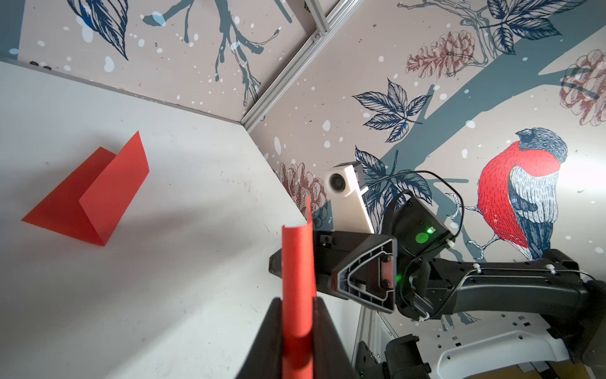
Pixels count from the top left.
**Find the depth of point (x=268, y=128).
[a] 132.5 cm
[b] 207.1 cm
[c] 84.7 cm**
[c] 84.7 cm

**Could you check if point (x=354, y=95) is closer to the camera than 100 cm?
[a] No
[b] Yes**
[b] Yes

**Please tell me the depth of point (x=194, y=326) as seen from the camera.
[a] 28.0 cm
[b] 16.3 cm
[c] 9.5 cm**
[a] 28.0 cm

**Which is the closer of the two, point (x=217, y=79) or point (x=80, y=178)?
[a] point (x=80, y=178)
[b] point (x=217, y=79)**
[a] point (x=80, y=178)

**How far is point (x=354, y=95) located from point (x=217, y=79)?
[a] 27.3 cm
[b] 43.9 cm**
[b] 43.9 cm

**I'd like the distance from the camera to point (x=343, y=32).
[a] 70.5 cm
[b] 114.4 cm
[c] 43.5 cm
[d] 26.8 cm**
[a] 70.5 cm

